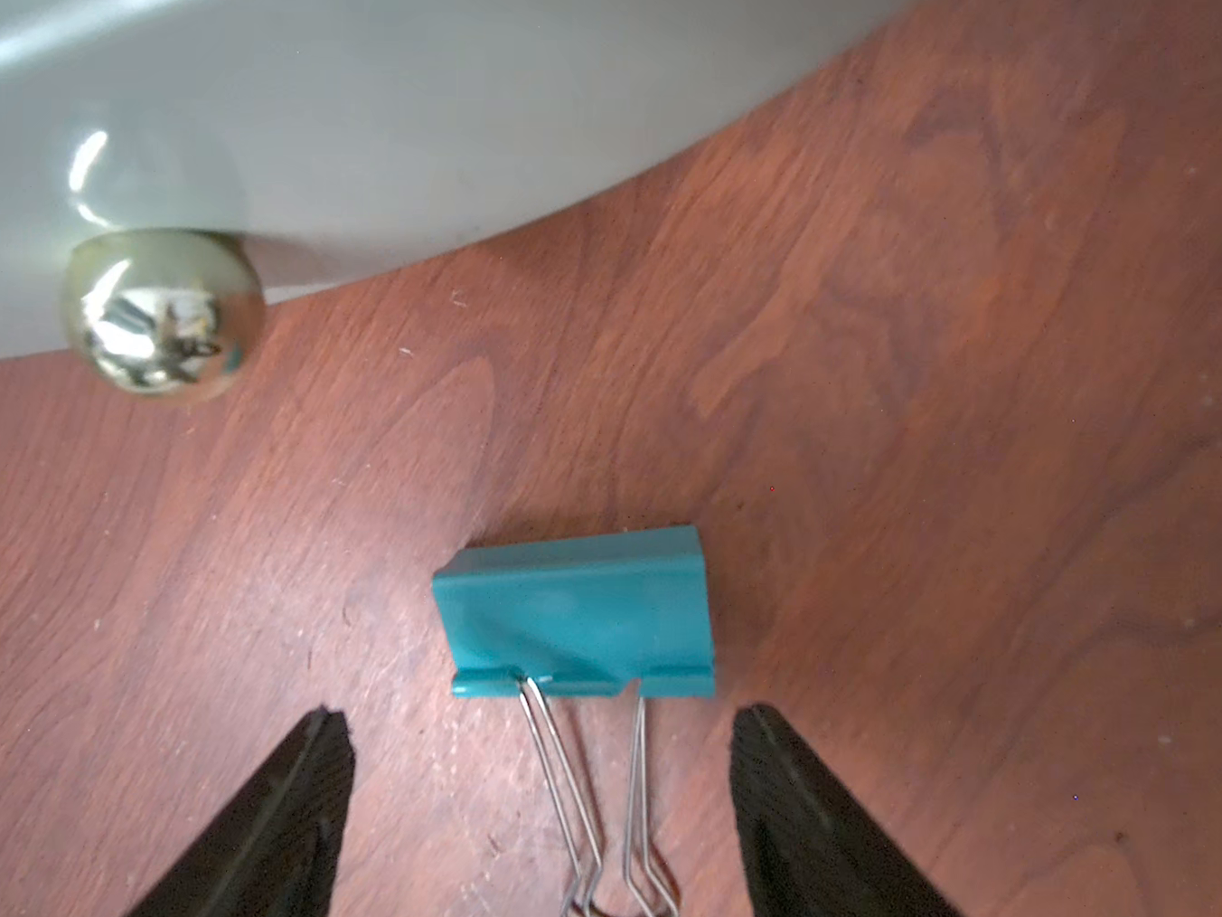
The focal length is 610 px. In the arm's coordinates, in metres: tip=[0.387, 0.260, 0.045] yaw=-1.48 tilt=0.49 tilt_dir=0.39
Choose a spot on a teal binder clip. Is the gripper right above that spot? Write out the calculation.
Teal binder clip: pixel (587, 615)
Where the gripper would land: (568, 686)
Offset right in the picture ≈ 0.003 m
Offset up in the picture ≈ 0.014 m
Picture right, in the arm's axes = (cos(yaw), sin(yaw)) = (cos(-1.48), sin(-1.48)) = (0.091, -0.996)
Picture up, in the arm's axes = (-sin(yaw), cos(yaw)) = (0.996, 0.091)
Move = offset right × picture right + offset up × picture up = 0.003 × (0.091, -0.996) + 0.014 × (0.996, 0.091) = (0.014, -0.002) m
New position = tip + move = (0.387, 0.260) + (0.014, -0.002) = (0.401, 0.258) m
Distance to move = √(0.014² + (-0.002)²) = 0.014 m
Lined up (within 0.02 m)? 0.014 < 0.02, so yes
